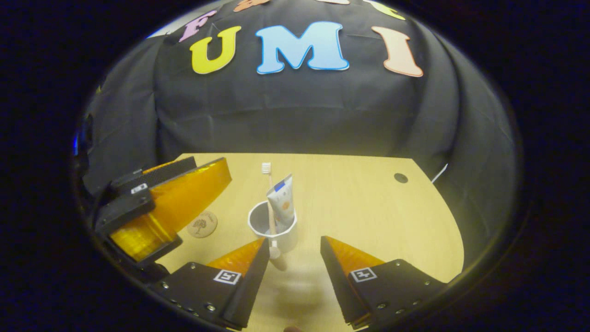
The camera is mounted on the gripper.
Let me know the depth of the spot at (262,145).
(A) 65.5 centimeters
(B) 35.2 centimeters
(A) 65.5 centimeters
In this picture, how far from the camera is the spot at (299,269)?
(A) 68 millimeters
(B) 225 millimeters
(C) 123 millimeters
(B) 225 millimeters
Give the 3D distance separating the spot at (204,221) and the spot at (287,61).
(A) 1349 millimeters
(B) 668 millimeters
(B) 668 millimeters
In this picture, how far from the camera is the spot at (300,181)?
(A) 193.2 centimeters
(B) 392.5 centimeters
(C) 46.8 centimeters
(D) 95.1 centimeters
(C) 46.8 centimeters
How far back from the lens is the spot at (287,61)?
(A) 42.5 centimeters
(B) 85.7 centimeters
(A) 42.5 centimeters
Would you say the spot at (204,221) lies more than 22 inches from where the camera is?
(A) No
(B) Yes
(A) No
